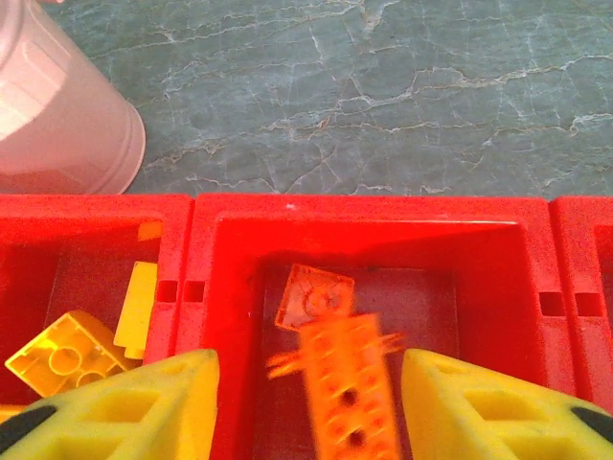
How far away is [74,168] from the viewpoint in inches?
7.33

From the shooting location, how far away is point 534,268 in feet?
0.377

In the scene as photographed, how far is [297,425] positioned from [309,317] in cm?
5.3

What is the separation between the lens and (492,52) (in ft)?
0.752

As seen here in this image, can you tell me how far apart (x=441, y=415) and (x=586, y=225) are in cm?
8.6

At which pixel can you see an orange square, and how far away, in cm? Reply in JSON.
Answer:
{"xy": [314, 297], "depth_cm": 17.5}

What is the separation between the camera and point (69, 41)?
0.177 metres

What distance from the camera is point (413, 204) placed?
0.125 meters

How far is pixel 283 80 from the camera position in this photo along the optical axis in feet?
0.778

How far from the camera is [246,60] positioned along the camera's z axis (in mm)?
244

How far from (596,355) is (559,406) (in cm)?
5.7

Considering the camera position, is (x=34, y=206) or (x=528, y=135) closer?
(x=34, y=206)

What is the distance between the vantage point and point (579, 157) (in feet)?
0.672

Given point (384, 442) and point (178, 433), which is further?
point (384, 442)

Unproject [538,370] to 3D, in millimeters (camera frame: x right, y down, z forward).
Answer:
(67, 42, 109)

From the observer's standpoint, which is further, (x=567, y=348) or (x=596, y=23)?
(x=596, y=23)

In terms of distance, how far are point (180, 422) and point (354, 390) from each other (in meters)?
0.088

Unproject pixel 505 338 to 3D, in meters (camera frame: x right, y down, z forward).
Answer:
(0.069, 0.040, 0.132)
